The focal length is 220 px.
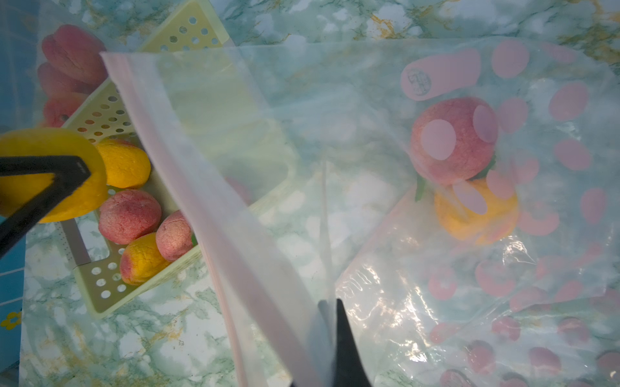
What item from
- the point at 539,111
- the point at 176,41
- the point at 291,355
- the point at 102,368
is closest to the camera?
the point at 291,355

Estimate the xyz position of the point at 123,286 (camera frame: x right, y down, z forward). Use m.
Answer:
(-0.239, 0.109, 0.260)

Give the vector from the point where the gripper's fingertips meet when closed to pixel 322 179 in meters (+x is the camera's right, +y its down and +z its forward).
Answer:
(0.001, -0.062, 0.175)

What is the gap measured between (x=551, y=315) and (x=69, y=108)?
23.78 inches

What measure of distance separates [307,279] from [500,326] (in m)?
0.21

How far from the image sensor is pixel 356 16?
0.891 ft

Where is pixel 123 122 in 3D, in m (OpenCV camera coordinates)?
(-0.278, -0.087, 0.302)

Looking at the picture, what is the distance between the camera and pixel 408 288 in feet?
0.81

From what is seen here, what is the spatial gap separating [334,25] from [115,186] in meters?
0.36

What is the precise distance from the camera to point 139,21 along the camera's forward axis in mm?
345

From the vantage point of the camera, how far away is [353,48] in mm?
271

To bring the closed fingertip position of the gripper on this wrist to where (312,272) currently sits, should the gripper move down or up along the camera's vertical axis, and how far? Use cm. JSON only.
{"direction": "down", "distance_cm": 4.5}

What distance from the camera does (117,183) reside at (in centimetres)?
29.6

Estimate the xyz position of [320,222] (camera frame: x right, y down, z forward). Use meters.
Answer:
(-0.002, 0.039, 0.271)

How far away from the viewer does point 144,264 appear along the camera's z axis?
0.26 m

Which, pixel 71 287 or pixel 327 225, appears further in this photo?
pixel 71 287

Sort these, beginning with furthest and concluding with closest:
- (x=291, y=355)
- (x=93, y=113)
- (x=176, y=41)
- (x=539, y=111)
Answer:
(x=93, y=113)
(x=176, y=41)
(x=539, y=111)
(x=291, y=355)

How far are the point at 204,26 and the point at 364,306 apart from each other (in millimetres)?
352

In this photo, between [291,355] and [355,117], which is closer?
[291,355]

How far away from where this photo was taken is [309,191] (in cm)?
27.4

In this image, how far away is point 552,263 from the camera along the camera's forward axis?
215mm

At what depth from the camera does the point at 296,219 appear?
27.8 centimetres

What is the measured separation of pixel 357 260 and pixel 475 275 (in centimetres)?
12.3

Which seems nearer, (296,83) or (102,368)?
(296,83)

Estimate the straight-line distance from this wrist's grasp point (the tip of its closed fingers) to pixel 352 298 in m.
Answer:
0.18

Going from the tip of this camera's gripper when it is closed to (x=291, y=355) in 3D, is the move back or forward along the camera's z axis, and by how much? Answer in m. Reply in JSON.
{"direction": "back", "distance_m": 0.025}

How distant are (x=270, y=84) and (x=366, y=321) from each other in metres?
0.30
